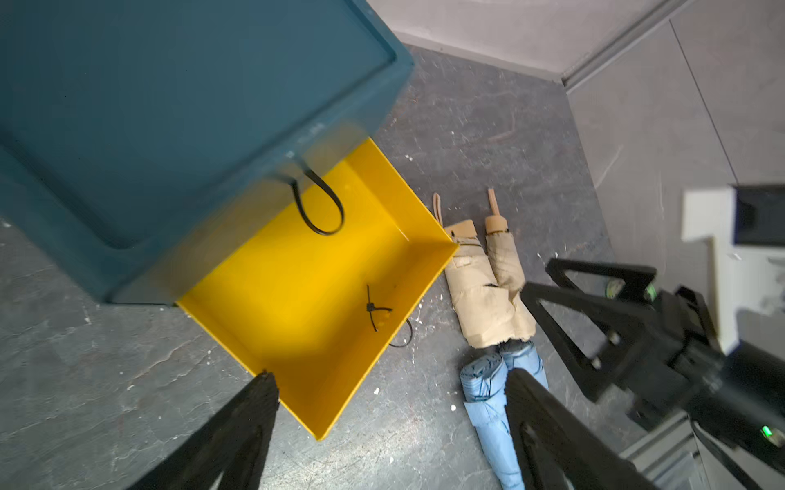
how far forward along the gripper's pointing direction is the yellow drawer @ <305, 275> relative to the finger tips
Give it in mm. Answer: 154 millimetres
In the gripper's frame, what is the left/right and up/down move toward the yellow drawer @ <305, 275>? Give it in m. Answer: 0.081 metres to the left, 0.062 metres down
